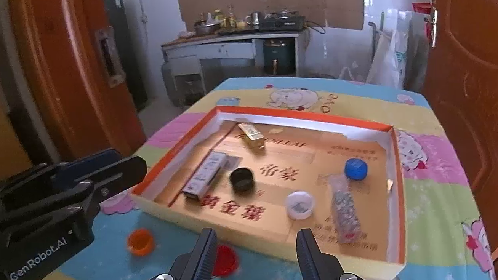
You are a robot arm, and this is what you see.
Suppose the picture is reflected across a vertical line. Would the white flat pack then sit to the left or right of the white cap at (300, 204)?
Answer:
right
If the camera were level and pointing due north, would the blue cap at (356, 169) be toward the east or west?
Answer:
east
Does the blue cap at (356, 169) appear somewhere other than left of the photo's centre?
Answer:
yes
